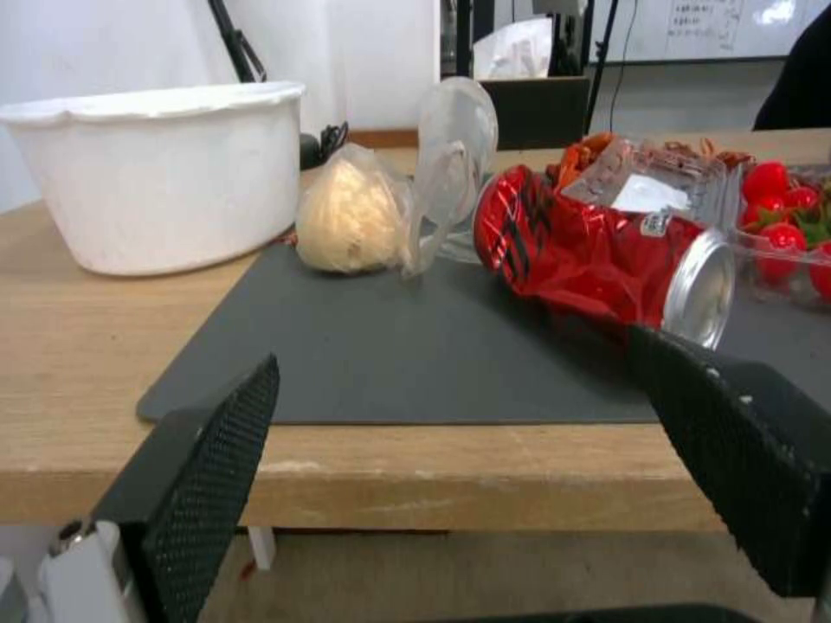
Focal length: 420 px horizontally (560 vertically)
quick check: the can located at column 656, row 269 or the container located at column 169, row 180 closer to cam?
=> the can
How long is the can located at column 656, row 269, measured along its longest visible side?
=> 141 mm
